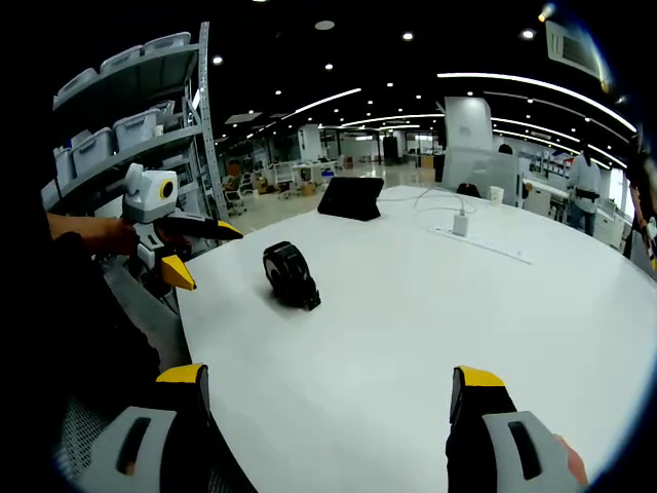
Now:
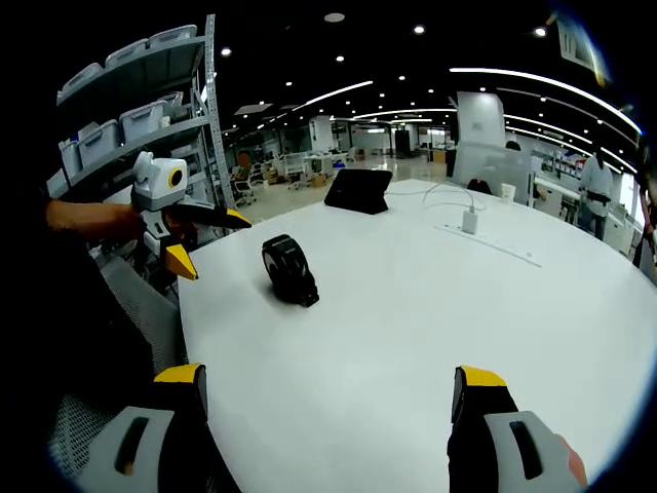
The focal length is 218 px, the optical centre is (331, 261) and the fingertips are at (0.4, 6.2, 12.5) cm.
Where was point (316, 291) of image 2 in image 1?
[318, 295]
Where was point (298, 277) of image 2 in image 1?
[299, 282]
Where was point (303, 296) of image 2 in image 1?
[305, 300]
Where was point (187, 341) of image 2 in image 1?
[189, 344]
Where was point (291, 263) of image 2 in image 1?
[293, 268]
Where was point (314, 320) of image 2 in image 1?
[315, 324]
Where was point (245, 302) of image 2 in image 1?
[246, 307]
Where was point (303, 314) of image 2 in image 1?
[304, 318]
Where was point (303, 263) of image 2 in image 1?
[304, 268]
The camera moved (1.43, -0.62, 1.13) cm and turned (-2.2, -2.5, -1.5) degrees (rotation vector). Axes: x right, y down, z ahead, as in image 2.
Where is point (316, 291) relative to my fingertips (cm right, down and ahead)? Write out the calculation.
In image 1: (318, 295)
Lens distortion: too large to triangulate
Depth by eye ≈ 31.7 cm
Right of the camera = (x − centre x) × depth / focal length = (316 − 331) × 31.7 / 218 = -2.2 cm
Down from the camera = (y − centre y) × depth / focal length = (291 − 261) × 31.7 / 218 = 4.4 cm
Offset = (right, down, depth) − fingertips = (-2.2, 4.4, 31.7) − (0.4, 6.2, 12.5) = (-2.6, -1.8, 19.2) cm
Would closing now pinch that exact spot? no
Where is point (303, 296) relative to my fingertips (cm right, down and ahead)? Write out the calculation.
In image 1: (305, 300)
Lens distortion: small
Corrected for the turn = (305, 300) rotated by (2.2, 2.5, 1.5) degrees = (314, 291)
Shift in x = 314 − 303 = 11 px
Pixels from centre = 314 − 331 = -17 px
Depth = (focal length × move right − pixels from centre × move ahead) / shift = (218 × 1.43 − (-17) × 1.13) / 11 = (311.74 − (-19.21)) / 11 = 330.95 / 11 = 30.1 cm
Right of the camera = (x − centre x) × depth / focal length = (303 − 331) × 30.1 / 218 = -3.9 cm
Down from the camera = (y − centre y) × depth / focal length = (296 − 261) × 30.1 / 218 = 4.8 cm
Offset = (right, down, depth) − fingertips = (-3.9, 4.8, 30.1) − (0.4, 6.2, 12.5) = (-4.3, -1.4, 17.6) cm
Would closing now pinch that exact spot? no
